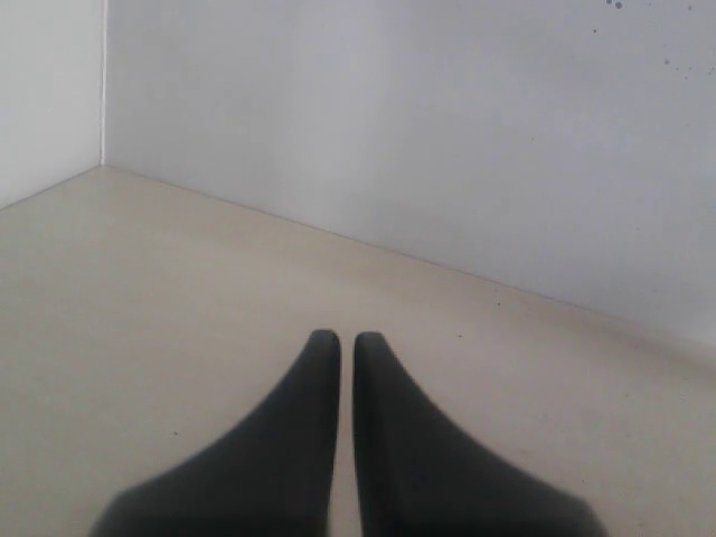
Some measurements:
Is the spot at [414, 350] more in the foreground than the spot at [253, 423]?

no

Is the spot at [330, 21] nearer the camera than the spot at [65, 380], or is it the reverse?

the spot at [65, 380]

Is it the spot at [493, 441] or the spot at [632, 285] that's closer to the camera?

the spot at [493, 441]

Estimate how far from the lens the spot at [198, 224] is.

64.0 cm

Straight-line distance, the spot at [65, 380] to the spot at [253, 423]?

37.4 cm

